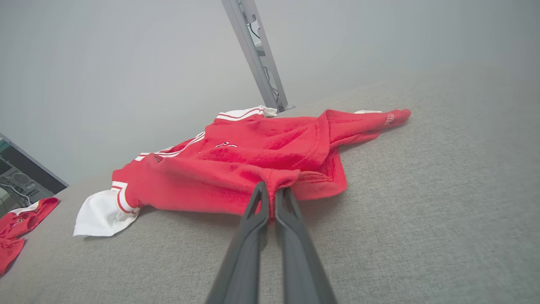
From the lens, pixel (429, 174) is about 17.8 centimeters away.
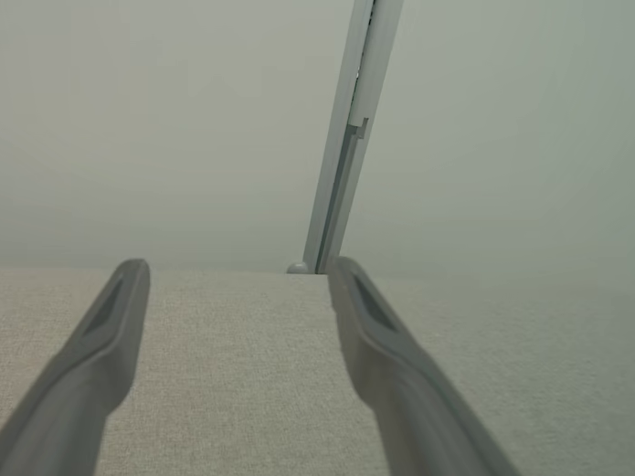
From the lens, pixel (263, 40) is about 62.9 centimeters away.
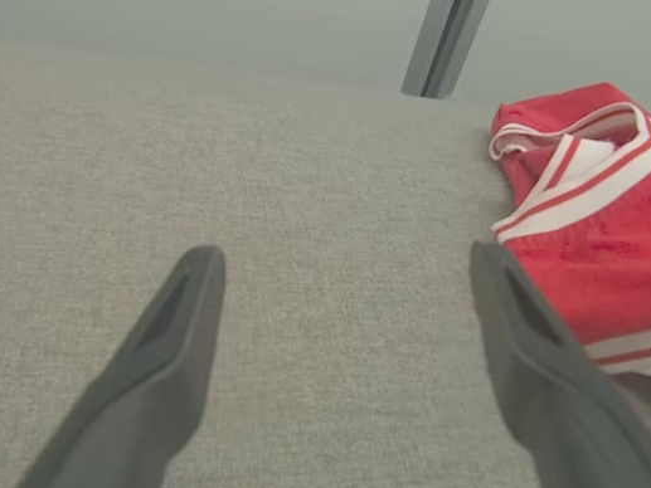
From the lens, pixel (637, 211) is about 23.3 centimeters away.
